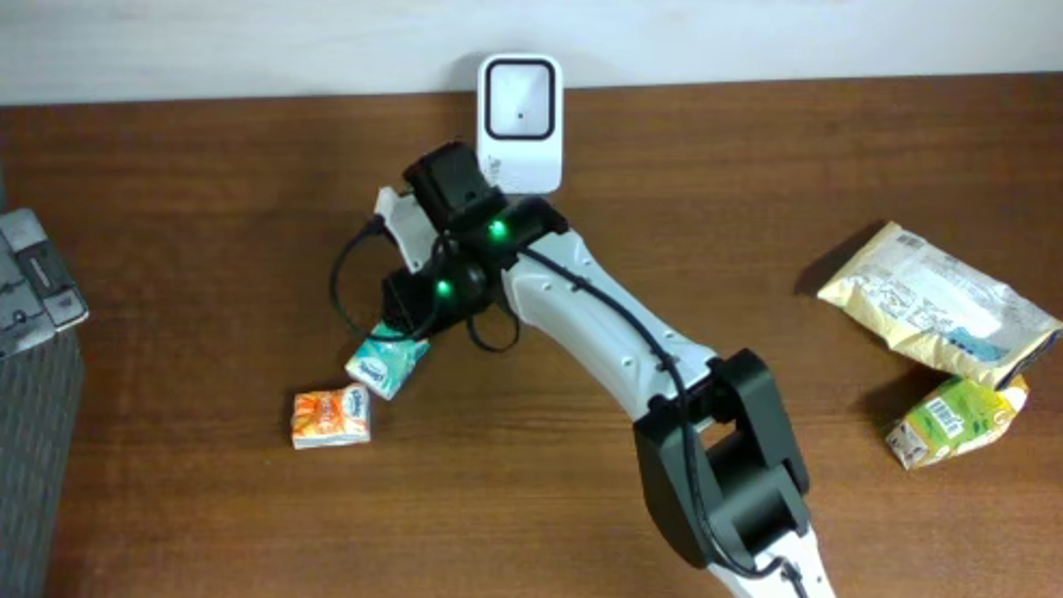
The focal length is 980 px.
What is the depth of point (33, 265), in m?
0.54
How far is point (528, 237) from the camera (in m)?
0.72
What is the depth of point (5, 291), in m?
0.52
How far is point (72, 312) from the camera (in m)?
0.56
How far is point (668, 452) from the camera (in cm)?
58.6
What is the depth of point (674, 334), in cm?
63.6
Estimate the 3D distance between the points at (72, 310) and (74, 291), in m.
0.01
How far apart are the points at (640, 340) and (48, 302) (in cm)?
35.3
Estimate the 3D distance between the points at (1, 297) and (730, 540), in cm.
44.4
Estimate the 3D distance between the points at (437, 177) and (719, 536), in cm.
35.7
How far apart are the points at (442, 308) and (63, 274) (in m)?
0.37
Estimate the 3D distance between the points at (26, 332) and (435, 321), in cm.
40.1
